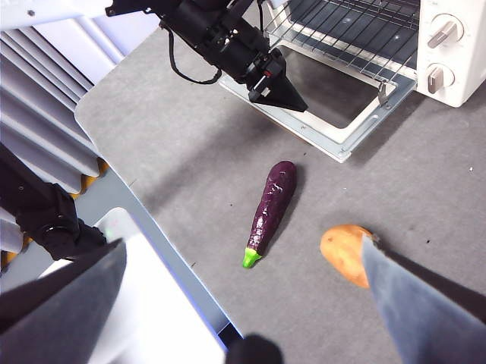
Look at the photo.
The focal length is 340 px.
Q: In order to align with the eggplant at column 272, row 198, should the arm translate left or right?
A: Right.
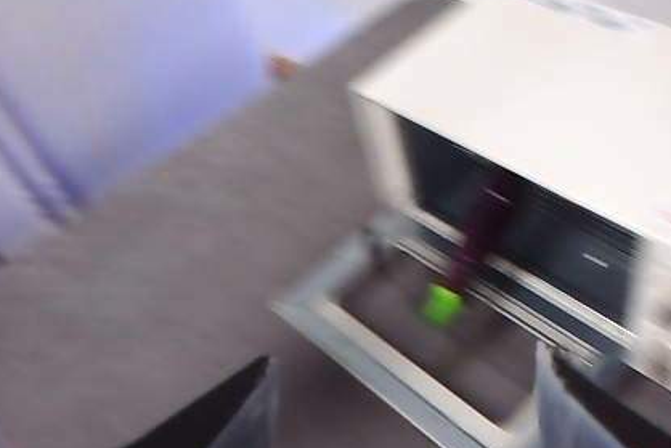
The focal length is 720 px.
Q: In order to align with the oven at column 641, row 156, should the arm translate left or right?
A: Right.
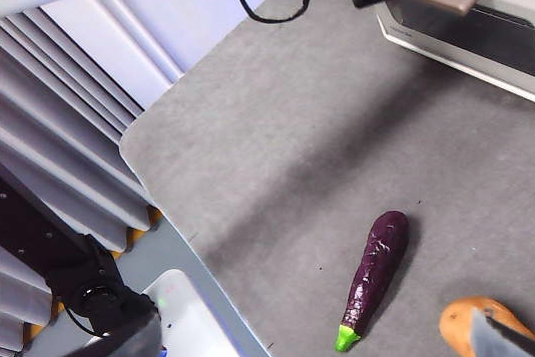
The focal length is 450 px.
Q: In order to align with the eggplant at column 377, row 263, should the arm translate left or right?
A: Right.
